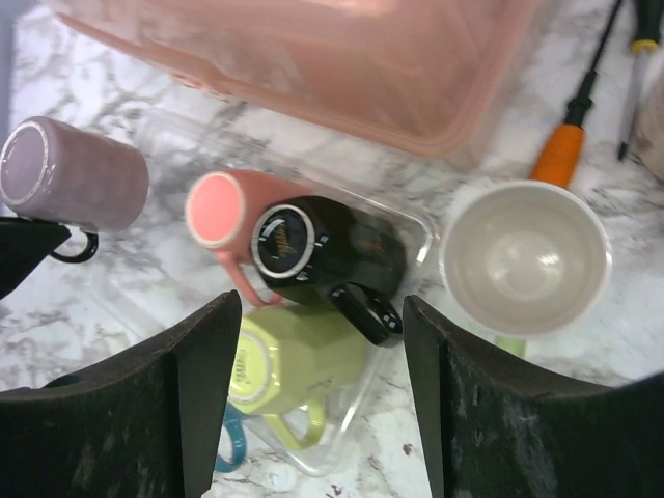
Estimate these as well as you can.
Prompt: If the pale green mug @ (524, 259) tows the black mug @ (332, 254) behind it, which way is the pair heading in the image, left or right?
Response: Right.

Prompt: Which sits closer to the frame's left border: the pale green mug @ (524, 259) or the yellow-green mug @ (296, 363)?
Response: The yellow-green mug.

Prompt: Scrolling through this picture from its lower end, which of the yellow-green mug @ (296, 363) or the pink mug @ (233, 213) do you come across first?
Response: The yellow-green mug.

